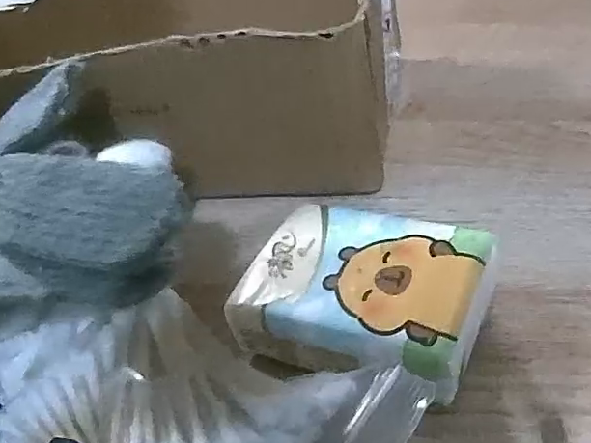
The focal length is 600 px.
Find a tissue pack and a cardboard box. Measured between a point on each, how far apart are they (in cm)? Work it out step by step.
Tissue pack: pixel (346, 287), depth ≈ 15.2 cm
Cardboard box: pixel (243, 56), depth ≈ 17.3 cm
Difference across the image ≈ 7.6 cm
Depth difference = 17.3 - 15.2 = 2.1 cm
Total distance = √(difference across the image² + depth difference²) = √(7.6² + 2.1²) = 7.9 cm
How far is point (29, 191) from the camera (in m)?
0.14
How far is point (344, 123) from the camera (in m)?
0.19
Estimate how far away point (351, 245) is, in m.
0.16
